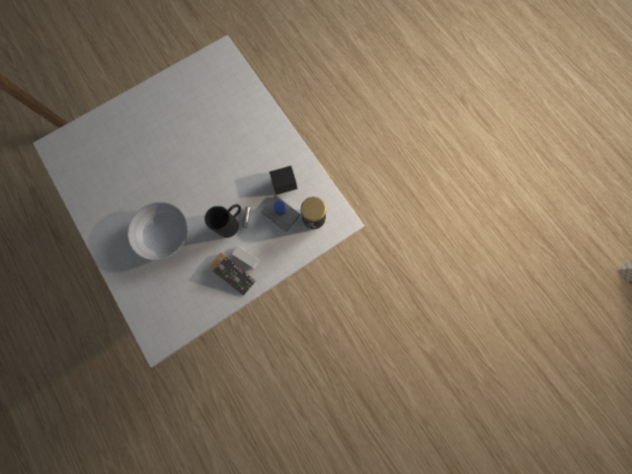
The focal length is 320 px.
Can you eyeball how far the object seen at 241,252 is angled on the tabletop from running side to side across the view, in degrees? 32
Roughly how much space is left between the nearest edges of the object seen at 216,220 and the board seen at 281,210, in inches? 2.4
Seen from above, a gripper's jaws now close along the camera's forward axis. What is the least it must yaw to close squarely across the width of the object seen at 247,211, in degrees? 84
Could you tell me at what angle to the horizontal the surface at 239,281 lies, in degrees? 18
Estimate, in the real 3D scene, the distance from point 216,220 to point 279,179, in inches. 9.4
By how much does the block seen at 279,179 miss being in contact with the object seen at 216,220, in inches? 4.5
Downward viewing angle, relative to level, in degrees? 78
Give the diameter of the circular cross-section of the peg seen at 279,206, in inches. 1.4
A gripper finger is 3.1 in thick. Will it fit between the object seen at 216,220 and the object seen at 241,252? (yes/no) No.
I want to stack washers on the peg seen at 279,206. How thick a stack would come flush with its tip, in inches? 1.6
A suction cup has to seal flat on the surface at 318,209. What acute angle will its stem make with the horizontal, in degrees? 89
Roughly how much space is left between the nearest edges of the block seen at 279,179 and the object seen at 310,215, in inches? 2.9
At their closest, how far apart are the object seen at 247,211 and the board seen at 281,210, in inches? 1.4
